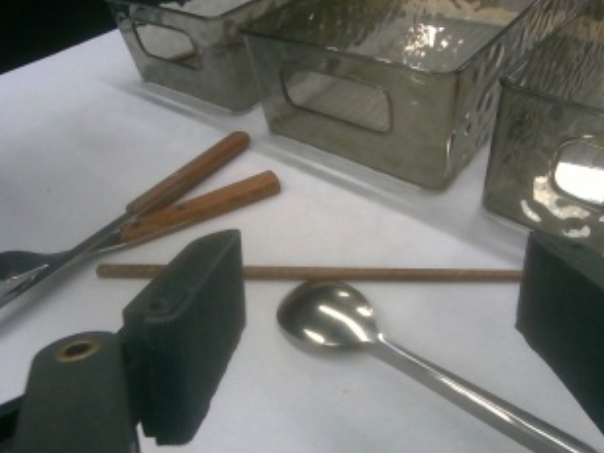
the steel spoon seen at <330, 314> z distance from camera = 0.205 m.
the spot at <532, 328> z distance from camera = 0.091 m.
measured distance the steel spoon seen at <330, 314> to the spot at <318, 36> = 0.236 m.
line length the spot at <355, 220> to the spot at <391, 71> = 0.084 m.
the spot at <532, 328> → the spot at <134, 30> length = 0.400 m.
